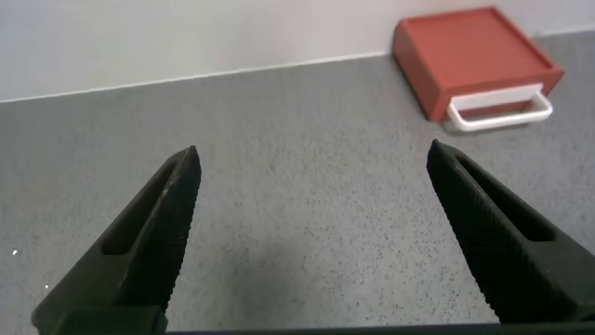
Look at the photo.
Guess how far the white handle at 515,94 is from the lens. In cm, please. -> It's 48.7cm away.
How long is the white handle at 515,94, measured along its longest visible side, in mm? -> close to 158mm
